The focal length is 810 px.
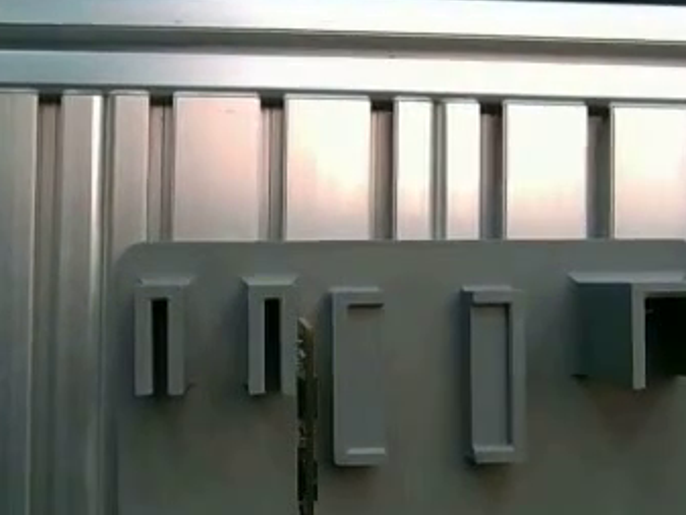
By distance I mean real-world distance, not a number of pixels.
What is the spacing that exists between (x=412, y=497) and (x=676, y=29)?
0.195m

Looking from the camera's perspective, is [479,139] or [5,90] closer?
[5,90]

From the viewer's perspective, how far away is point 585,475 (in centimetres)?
29.3

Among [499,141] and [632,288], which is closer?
[632,288]

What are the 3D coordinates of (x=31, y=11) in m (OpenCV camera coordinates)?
(-0.110, -0.087, 0.274)

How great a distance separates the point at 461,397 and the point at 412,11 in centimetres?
13.8

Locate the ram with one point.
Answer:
(306, 408)

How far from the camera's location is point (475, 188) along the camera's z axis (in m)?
0.297

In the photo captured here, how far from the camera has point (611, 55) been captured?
0.309m

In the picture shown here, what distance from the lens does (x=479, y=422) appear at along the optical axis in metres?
0.279

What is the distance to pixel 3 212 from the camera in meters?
0.272

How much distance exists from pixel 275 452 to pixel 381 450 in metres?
0.036

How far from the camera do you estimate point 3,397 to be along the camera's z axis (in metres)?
0.270

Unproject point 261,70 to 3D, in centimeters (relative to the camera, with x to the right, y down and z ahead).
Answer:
(-2.9, -6.7, 28.6)

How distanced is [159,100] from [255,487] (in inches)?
5.53

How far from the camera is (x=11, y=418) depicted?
27.0 centimetres

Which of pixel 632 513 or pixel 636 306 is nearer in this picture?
pixel 636 306

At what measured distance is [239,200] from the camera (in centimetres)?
28.4
